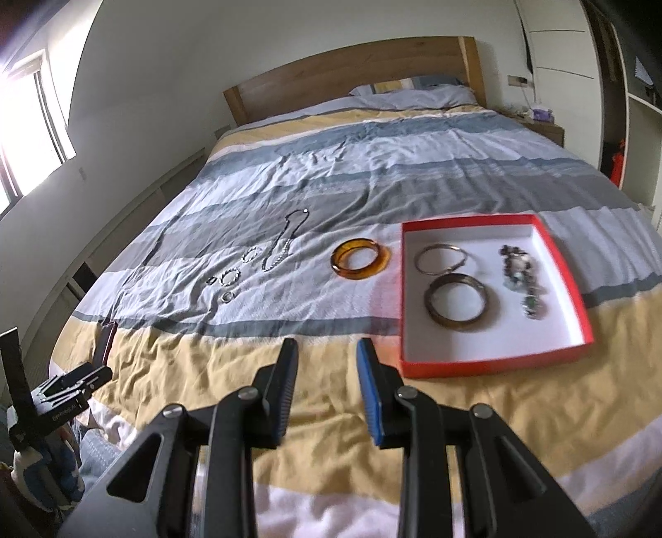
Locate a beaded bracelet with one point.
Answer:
[519, 279]

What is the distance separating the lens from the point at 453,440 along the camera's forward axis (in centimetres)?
6.2

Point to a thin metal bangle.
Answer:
(441, 259)

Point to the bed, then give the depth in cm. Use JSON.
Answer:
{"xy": [315, 137], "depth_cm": 103.6}

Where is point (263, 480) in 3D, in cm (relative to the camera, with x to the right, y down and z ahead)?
(-6.0, 18.8, 17.5)

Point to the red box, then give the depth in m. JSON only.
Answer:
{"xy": [492, 364], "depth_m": 0.177}

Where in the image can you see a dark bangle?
(455, 300)

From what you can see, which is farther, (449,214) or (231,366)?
(449,214)

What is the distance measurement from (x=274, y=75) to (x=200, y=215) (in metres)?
1.415

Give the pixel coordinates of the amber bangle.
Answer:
(360, 259)

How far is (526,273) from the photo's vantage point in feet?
0.798

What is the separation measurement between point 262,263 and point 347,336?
8.41 inches

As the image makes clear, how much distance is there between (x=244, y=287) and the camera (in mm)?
386

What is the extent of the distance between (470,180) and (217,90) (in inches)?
80.24

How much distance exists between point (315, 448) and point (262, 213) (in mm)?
500

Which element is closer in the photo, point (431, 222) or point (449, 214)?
point (431, 222)

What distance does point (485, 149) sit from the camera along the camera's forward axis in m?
0.543

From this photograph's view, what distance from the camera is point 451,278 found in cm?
28.3

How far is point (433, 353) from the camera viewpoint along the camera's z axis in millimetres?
232

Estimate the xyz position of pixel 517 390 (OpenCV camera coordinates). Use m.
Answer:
(0.177, 0.104, 0.170)

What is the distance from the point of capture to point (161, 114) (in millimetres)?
1350

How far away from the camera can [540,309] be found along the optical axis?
0.689ft

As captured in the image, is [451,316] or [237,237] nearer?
[451,316]
